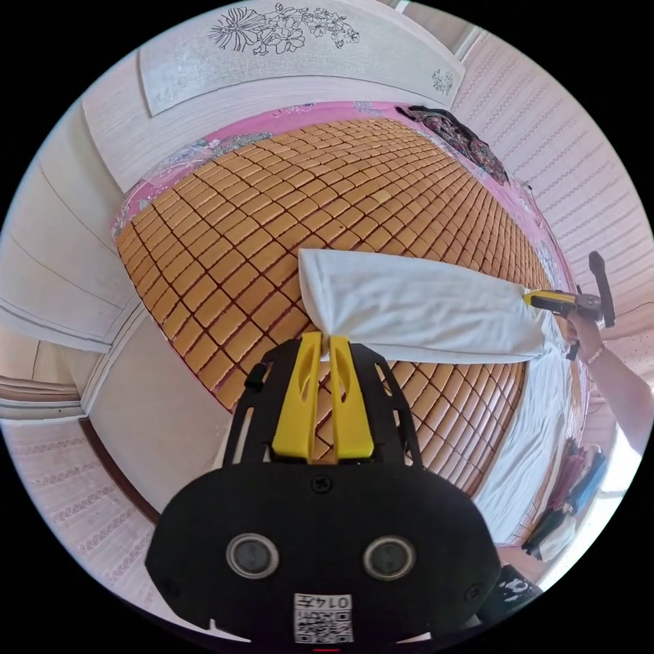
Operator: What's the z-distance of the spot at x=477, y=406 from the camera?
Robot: 207 millimeters
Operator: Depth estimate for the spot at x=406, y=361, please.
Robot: 202 millimeters
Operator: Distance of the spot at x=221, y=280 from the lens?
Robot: 178 millimeters
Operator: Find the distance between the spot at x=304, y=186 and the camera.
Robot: 220 millimeters
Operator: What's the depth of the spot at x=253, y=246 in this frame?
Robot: 190 millimeters
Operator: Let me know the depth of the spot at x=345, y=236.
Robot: 214 millimeters
